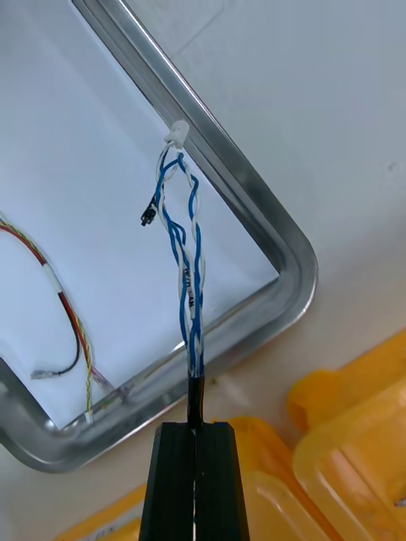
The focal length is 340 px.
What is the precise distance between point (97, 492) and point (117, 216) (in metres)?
0.234

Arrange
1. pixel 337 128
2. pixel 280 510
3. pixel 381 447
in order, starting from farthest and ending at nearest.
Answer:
pixel 381 447 > pixel 337 128 > pixel 280 510

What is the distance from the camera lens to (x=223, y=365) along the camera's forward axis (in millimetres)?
215

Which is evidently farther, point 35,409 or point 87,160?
point 35,409

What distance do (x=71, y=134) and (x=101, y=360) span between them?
16.3cm

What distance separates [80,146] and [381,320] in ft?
0.782

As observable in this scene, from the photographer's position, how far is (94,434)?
9.63 inches

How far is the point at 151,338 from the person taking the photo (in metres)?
0.246

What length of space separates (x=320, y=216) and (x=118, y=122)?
14.7cm

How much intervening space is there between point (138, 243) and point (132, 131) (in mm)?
74

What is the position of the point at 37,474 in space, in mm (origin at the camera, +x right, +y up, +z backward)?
(-136, -176, -284)

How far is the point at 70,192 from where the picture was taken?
0.231 m

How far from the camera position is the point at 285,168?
21.7cm

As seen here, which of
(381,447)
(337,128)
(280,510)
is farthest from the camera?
(381,447)

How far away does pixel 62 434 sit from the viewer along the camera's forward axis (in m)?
0.259

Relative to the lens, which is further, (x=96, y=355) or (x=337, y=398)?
(x=96, y=355)

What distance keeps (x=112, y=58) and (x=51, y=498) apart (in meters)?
0.351

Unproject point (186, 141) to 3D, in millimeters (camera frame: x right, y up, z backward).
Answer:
(-6, 84, -218)

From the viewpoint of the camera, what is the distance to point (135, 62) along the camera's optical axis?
0.211 meters

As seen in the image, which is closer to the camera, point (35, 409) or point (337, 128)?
point (337, 128)

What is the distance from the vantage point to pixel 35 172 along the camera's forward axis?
230 millimetres

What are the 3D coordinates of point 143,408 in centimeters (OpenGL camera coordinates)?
(-3.6, -9.6, -23.0)

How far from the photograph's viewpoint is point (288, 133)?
0.213 meters
